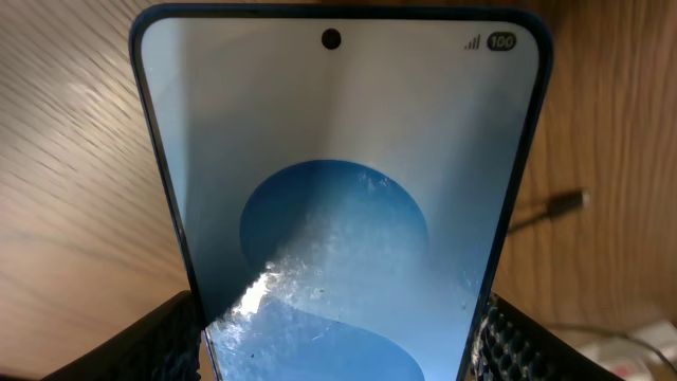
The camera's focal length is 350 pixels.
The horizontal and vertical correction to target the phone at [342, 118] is 0.1 cm to the right and 5.6 cm up.
